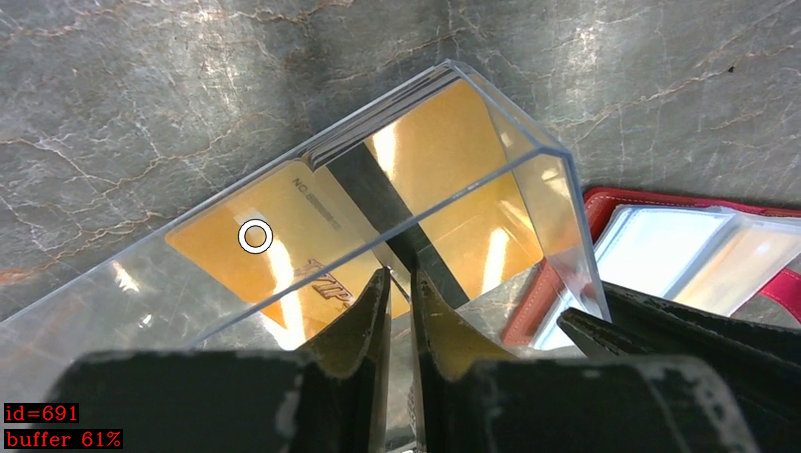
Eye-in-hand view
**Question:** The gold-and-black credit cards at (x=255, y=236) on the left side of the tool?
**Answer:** Yes.

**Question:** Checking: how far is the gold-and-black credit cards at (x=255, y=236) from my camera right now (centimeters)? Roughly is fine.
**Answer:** 14 cm.

